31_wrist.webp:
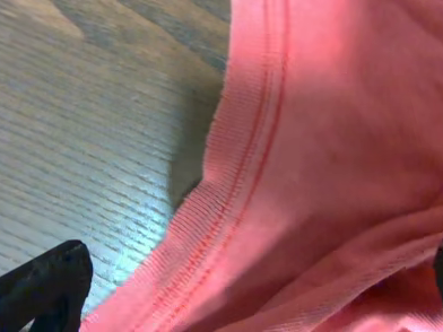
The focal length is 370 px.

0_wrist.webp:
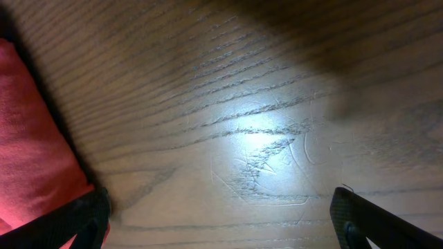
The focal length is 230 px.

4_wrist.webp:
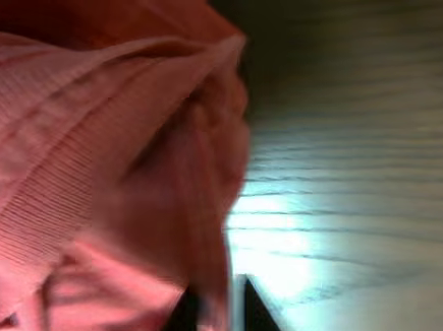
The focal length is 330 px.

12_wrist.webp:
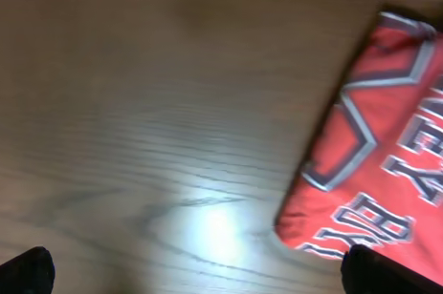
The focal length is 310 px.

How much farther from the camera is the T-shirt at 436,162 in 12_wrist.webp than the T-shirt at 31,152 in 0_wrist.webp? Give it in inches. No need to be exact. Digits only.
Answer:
2
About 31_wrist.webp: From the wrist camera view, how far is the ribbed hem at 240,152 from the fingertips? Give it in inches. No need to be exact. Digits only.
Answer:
2
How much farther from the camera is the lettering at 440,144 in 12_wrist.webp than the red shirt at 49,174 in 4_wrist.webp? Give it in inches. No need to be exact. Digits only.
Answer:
5
